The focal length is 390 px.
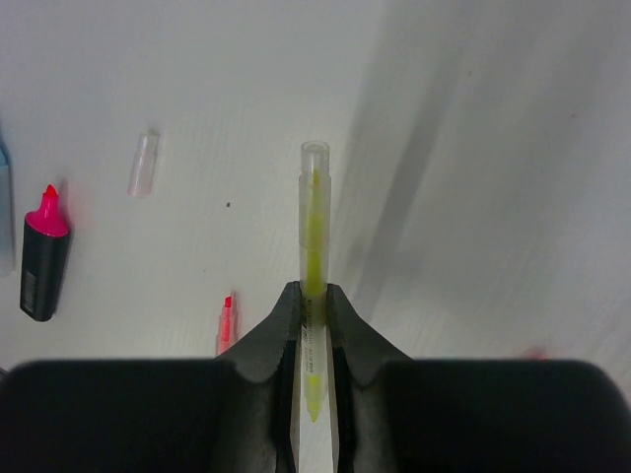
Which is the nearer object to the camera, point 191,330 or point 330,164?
point 330,164

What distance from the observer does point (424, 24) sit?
13.7 centimetres

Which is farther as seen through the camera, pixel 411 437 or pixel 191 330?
pixel 191 330

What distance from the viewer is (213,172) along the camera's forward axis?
18.5 centimetres

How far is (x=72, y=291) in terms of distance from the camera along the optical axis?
24.8 cm

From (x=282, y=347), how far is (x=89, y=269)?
0.203 meters

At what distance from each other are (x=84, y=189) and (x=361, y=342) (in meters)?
0.203

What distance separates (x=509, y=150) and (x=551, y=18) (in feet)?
0.139

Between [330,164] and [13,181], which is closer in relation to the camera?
[330,164]

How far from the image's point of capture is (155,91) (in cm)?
18.5

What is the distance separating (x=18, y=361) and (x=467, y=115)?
35.6 cm

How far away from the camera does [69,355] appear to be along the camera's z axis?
0.269m

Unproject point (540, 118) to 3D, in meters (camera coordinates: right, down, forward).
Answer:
(0.076, -0.042, 0.131)

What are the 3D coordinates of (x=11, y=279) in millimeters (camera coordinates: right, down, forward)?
(-218, 27, 270)

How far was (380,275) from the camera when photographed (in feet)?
0.550

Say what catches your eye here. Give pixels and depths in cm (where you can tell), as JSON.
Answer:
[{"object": "small clear cap", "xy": [143, 164]}, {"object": "thin yellow pen", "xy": [314, 212], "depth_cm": 12.5}]

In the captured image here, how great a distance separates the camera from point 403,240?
16.0cm

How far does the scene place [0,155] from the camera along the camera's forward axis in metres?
0.232
